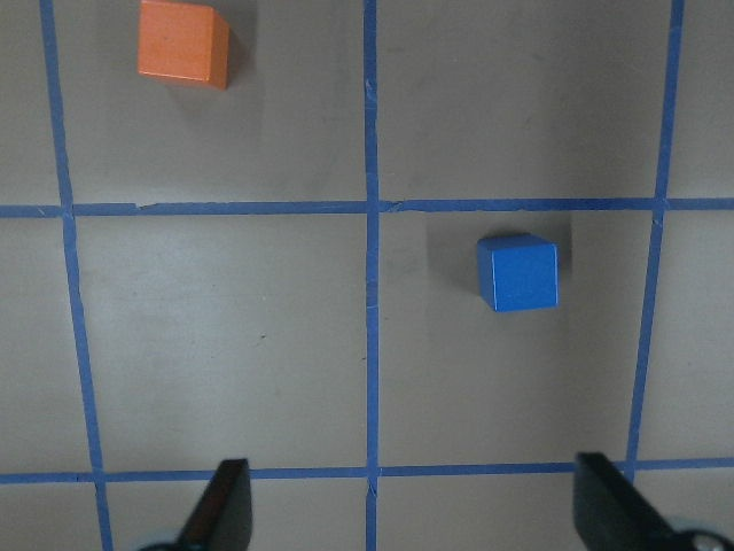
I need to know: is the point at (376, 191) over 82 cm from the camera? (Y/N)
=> N
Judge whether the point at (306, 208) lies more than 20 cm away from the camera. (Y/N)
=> Y
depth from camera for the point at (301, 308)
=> 45 cm
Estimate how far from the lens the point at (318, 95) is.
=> 41 cm
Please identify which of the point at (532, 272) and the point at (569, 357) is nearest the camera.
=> The point at (532, 272)
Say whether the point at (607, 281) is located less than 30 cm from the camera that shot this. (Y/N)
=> N
